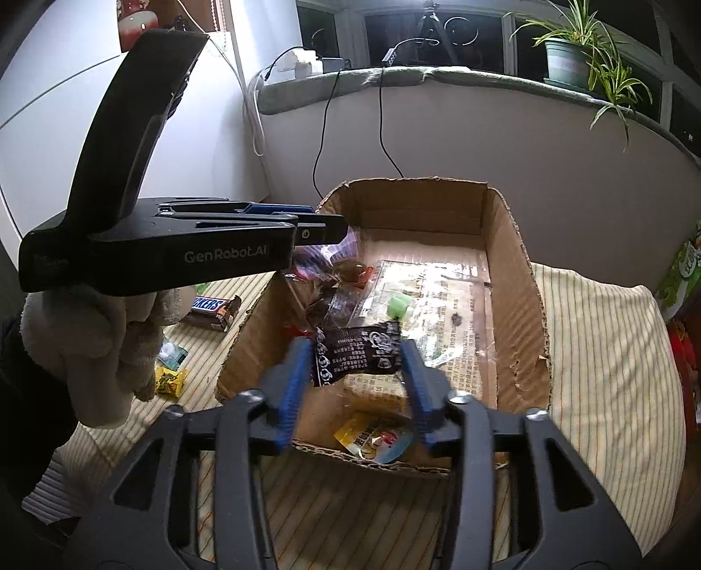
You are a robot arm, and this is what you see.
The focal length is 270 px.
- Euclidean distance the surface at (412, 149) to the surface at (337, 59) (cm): 30
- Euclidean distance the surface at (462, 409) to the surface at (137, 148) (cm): 14
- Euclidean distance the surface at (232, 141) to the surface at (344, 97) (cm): 31
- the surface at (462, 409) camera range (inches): 3
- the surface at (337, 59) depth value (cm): 48
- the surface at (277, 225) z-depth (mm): 97
